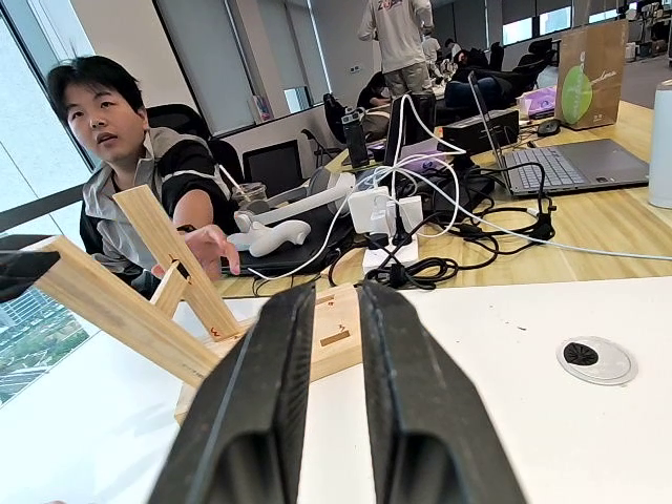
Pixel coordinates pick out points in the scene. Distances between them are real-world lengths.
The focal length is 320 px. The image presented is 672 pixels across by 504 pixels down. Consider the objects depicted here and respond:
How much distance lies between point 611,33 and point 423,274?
3.122 ft

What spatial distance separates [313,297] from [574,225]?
0.569m

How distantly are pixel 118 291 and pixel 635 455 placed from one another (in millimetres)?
372

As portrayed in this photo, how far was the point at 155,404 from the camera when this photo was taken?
15.24 inches

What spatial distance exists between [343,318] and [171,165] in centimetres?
64.9

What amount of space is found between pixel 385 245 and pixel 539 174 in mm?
401

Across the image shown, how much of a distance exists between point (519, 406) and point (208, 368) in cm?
26.3

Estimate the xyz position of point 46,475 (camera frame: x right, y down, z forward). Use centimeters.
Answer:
(-31.0, 21.9, 33.4)

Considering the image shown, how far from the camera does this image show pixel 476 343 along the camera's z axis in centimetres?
33.9

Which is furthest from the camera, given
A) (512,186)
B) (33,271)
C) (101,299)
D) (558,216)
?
(512,186)

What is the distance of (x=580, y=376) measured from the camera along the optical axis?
0.907ft

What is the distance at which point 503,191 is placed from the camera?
2.246ft

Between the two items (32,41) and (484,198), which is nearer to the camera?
(484,198)

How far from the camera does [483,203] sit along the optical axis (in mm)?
665

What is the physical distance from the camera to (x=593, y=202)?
0.550m

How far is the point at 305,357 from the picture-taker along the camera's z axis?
0.076 m

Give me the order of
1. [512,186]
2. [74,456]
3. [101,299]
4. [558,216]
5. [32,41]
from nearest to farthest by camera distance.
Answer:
[101,299], [74,456], [558,216], [512,186], [32,41]

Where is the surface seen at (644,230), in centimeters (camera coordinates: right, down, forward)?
(43.1, -5.7, 44.3)

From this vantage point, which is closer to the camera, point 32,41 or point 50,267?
point 50,267

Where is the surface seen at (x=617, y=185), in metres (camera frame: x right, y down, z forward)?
(0.507, -0.154, 0.571)

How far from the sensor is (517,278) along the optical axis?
42.7 cm

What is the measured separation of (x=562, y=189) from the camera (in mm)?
604
